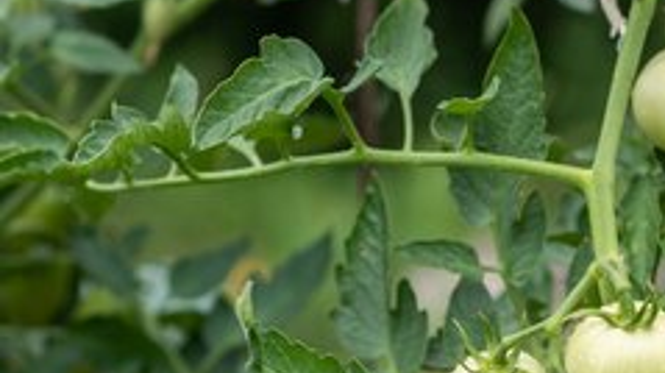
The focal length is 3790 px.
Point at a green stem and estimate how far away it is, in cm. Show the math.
Position in the image: (360, 160)
Opposite edges: (87, 182), (588, 171)
Apparent size = sqrt((588 - 87)^2 + (182 - 171)^2) = 501 px
True size: about 20.8 cm
Depth = focal length * true size / apparent size = 3790 * 20.8 / 501 = 157.3 cm
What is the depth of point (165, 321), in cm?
198.8
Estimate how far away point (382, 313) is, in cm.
165.6
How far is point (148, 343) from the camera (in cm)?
191.9
